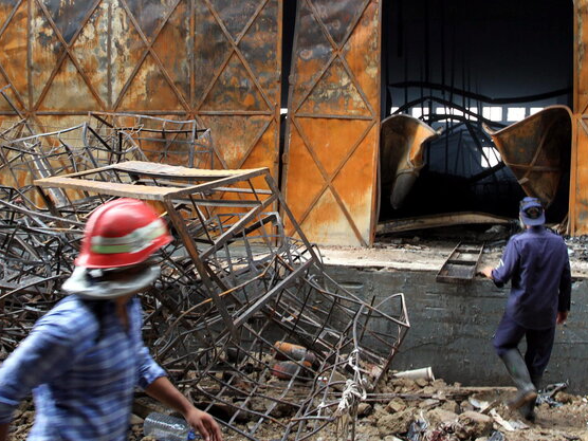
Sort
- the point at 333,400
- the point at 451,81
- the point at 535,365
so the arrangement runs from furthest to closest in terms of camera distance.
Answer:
1. the point at 451,81
2. the point at 535,365
3. the point at 333,400

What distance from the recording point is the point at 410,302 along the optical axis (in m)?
6.52

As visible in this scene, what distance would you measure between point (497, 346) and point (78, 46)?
7.36m

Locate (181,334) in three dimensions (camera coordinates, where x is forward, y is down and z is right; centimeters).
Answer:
(419, 78, -76)

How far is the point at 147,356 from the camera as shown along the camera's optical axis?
2.30m

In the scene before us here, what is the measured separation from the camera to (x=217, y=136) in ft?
28.9

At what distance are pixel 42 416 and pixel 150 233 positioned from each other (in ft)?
2.12

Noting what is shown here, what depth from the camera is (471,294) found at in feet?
20.5

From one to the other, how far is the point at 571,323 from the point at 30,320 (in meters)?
4.99

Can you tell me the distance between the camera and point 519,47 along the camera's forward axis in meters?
13.4

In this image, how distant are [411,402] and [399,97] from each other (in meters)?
9.80

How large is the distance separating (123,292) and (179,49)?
7.55 meters

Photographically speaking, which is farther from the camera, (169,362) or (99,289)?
(169,362)

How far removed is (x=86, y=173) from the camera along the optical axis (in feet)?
15.6

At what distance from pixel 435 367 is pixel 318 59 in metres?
4.45

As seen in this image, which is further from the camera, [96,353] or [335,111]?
[335,111]

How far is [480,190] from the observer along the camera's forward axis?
13754 millimetres

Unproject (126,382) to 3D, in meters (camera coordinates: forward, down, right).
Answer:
(2.03, 0.53, -0.55)

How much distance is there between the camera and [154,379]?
2.28m

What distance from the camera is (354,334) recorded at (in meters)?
4.46

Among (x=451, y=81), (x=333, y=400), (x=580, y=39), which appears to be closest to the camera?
(x=333, y=400)

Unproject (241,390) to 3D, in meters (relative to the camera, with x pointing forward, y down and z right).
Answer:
(4.56, 1.27, -0.39)

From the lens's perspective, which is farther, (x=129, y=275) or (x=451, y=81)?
(x=451, y=81)
